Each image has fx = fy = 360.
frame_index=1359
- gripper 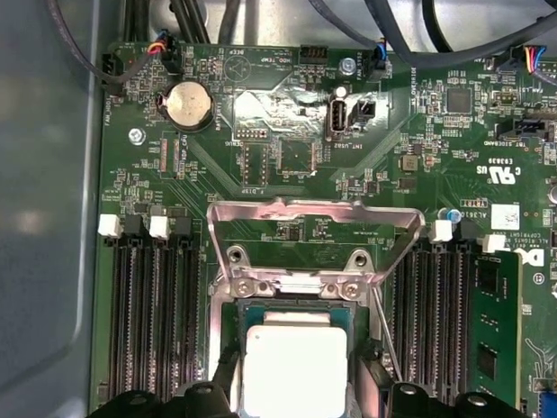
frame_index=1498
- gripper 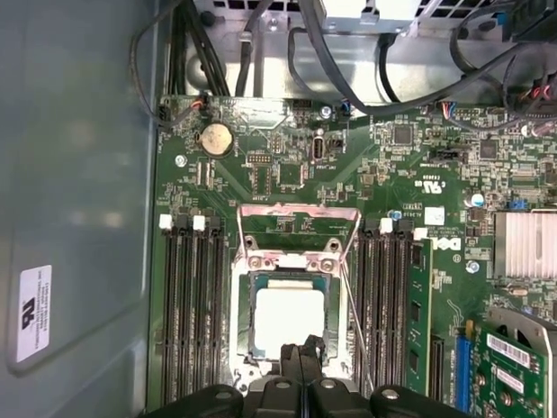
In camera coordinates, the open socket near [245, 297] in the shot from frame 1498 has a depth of 23.2 cm.
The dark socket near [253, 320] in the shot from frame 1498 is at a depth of 22.9 cm.
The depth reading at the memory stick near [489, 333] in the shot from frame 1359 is 14.2 cm.
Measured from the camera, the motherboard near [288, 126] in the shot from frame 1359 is 16.3 cm away.
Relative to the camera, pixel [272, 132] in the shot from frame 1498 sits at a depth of 23.8 cm.
